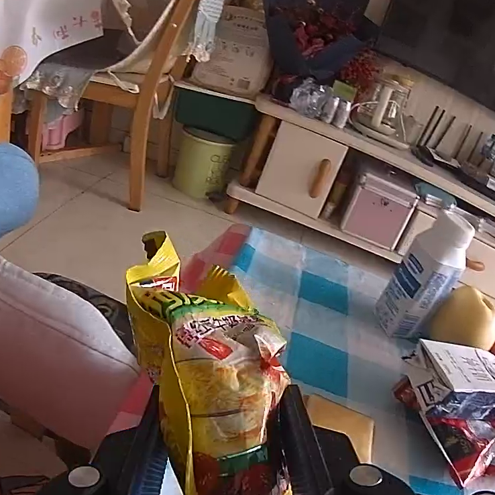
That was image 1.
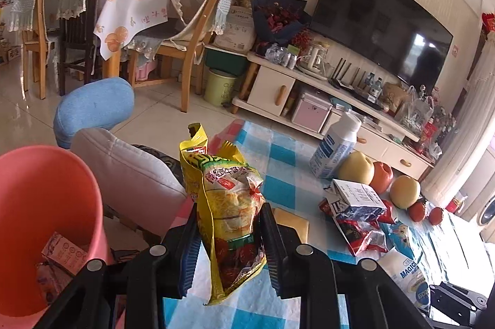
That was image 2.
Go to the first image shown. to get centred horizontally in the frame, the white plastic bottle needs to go left.
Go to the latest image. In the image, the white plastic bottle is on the right.
